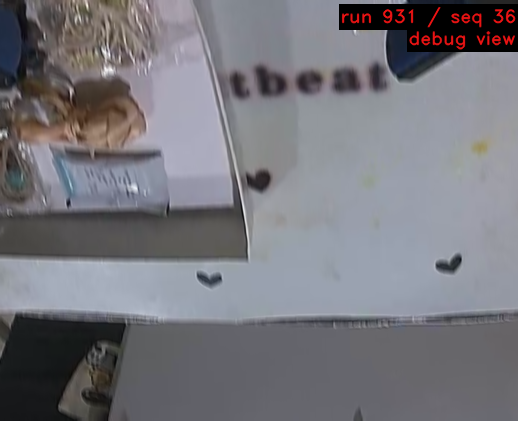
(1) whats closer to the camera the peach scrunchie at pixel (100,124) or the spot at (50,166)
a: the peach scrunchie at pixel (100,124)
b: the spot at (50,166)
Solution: a
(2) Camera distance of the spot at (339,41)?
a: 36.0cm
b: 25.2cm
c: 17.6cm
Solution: a
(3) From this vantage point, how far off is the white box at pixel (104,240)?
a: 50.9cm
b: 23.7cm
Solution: a
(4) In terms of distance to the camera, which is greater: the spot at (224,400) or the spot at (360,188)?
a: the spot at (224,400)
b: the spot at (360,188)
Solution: a
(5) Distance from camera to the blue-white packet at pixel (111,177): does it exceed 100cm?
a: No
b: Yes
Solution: a
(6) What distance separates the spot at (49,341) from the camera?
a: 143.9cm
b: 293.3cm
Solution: a
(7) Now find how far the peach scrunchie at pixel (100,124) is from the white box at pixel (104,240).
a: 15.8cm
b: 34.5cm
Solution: a
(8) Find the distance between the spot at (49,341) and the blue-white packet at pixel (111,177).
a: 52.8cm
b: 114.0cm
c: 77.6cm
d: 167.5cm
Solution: b
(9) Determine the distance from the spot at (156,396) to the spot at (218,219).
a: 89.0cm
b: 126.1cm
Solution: a
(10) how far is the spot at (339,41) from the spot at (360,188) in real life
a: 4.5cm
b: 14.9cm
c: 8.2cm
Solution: b
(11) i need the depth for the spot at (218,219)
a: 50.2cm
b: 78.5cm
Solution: a
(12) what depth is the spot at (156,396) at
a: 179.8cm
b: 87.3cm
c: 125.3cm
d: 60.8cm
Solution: c
